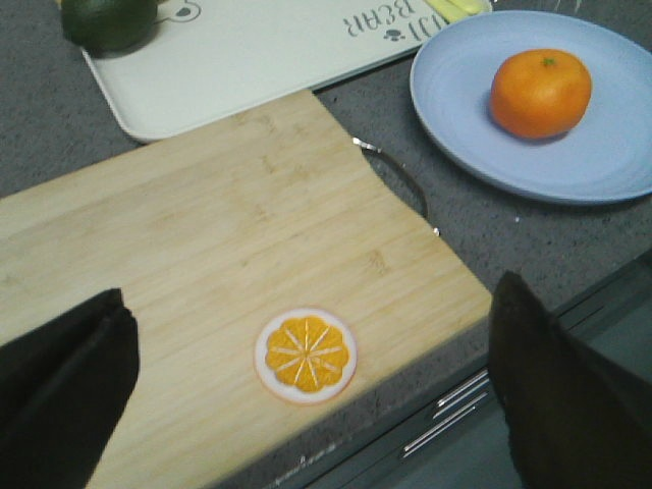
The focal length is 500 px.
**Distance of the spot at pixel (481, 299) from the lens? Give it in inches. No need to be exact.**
The camera is 12 inches from the spot at pixel (481, 299).

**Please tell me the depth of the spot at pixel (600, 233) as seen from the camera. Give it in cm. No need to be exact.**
Depth: 36 centimeters.

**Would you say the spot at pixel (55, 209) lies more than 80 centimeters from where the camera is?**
No

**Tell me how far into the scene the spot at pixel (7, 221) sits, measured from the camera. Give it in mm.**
336 millimeters, roughly.

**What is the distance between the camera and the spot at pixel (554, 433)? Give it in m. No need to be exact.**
About 0.08 meters.

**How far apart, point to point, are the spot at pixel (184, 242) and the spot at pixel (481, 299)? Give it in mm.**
Estimated: 193 millimeters.

